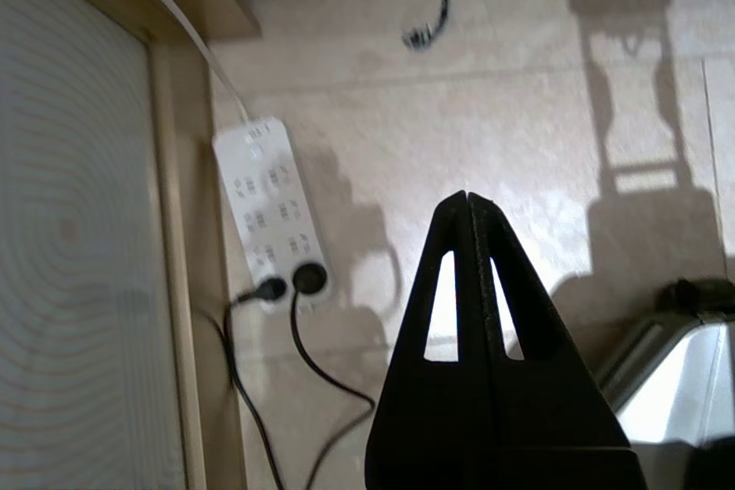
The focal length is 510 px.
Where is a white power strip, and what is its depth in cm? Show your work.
Location: (257, 166)
Edges: (244, 124), (291, 277)
Span in the image = sqrt((291 - 244)^2 + (277 - 124)^2) = 160 px
True span ≈ 17.9 cm
Depth = focal length * true span / span in the image = 510 * 17.9 / 160 = 57.1 cm
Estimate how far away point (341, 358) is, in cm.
60.9
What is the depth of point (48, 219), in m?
0.339
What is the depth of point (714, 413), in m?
0.405
